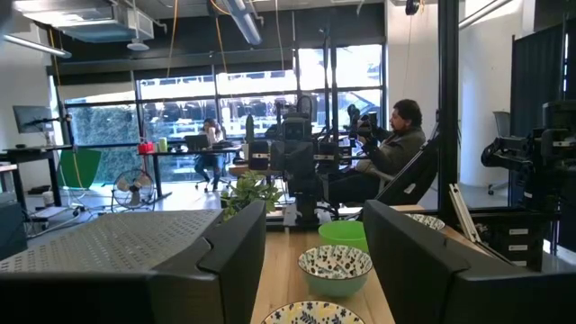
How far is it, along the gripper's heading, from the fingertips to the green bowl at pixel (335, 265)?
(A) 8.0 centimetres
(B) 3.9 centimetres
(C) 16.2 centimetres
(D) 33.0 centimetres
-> (D)
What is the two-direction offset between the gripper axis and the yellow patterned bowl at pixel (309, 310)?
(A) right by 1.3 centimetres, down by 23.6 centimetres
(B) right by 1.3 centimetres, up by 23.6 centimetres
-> (A)
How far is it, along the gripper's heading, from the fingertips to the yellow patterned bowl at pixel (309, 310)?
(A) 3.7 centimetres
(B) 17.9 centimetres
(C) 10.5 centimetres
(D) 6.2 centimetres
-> (B)
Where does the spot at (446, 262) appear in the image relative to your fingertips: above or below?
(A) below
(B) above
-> (A)
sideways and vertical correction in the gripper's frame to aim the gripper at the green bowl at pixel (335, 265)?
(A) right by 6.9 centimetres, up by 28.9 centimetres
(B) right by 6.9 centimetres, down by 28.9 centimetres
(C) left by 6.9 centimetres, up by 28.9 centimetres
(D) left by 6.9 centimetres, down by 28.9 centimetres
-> (B)
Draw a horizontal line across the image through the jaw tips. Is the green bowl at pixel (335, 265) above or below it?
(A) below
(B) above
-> (A)
